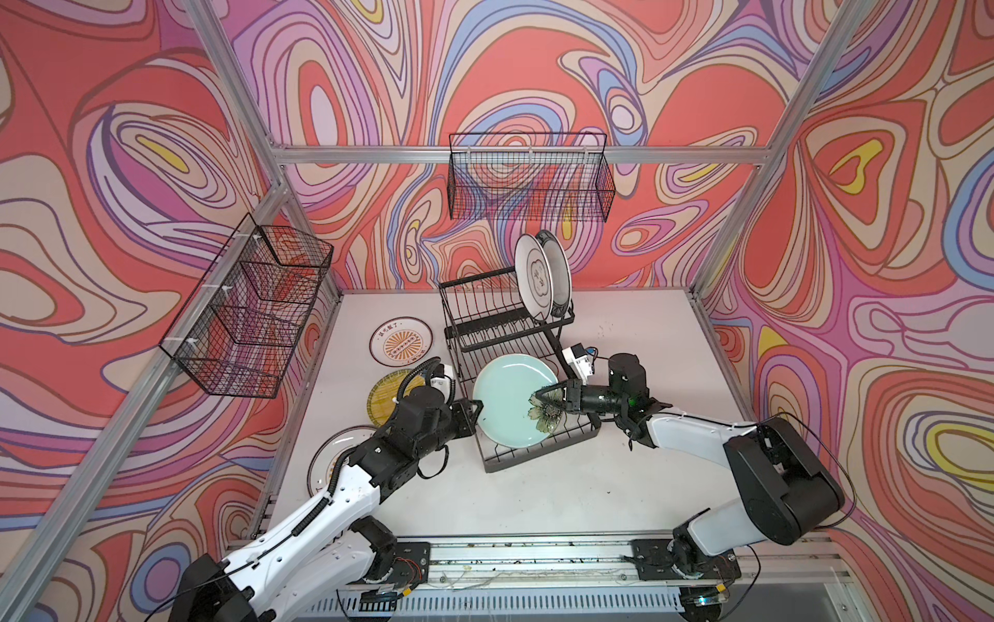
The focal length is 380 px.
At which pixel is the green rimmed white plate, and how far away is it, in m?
(547, 238), 0.860 m
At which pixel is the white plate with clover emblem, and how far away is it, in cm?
(534, 273), 87.5 cm
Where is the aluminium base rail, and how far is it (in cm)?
(561, 578), 74.4 cm
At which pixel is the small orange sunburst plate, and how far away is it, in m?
(398, 341), 1.096 m
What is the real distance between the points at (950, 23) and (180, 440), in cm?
139.3
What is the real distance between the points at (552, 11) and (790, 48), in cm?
49.1
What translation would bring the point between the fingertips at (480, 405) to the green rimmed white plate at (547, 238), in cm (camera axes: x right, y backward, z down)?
14.8, -7.2, -36.2
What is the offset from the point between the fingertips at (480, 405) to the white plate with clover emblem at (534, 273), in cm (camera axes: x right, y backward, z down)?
12.0, -8.7, -28.5
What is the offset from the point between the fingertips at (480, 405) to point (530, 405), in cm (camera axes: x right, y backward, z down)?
10.6, -2.4, 0.6
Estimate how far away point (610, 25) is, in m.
0.756
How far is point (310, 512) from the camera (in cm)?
47.9
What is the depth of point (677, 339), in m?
1.120
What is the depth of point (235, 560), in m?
0.425
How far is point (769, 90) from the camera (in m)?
0.826
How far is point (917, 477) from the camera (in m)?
0.608
